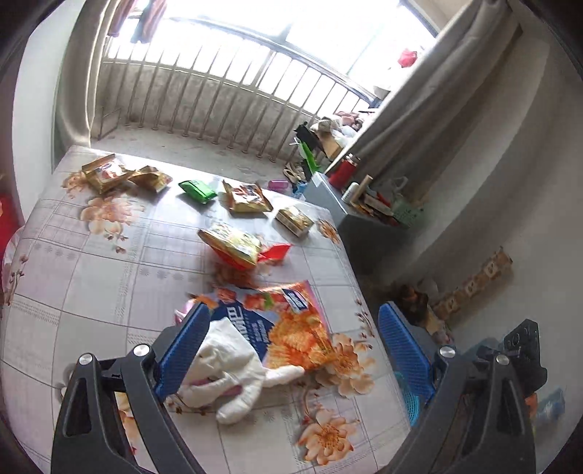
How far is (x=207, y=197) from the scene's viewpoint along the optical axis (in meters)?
0.396

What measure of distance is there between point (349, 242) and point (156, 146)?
145.3cm

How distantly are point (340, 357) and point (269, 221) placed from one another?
29.6 centimetres

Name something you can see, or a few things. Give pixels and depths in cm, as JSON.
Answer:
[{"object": "crumpled white tissue", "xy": [226, 368], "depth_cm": 19.7}]

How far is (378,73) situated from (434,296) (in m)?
1.951

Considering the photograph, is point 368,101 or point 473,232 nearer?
point 473,232

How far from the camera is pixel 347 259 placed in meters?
0.510

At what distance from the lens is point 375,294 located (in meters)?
1.272

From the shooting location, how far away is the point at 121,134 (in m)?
1.188

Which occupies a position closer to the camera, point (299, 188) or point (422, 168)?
point (422, 168)

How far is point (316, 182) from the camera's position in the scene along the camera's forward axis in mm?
1076

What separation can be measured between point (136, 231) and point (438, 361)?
0.371 m

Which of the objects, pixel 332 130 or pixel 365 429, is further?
pixel 332 130

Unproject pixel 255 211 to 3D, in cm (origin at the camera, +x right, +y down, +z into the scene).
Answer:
(-7.4, -7.1, 46.0)

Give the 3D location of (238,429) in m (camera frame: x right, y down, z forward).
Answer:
(-0.055, 0.195, 0.174)

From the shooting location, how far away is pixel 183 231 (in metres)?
0.333

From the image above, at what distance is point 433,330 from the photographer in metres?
1.099

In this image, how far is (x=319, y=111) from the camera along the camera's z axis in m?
1.741
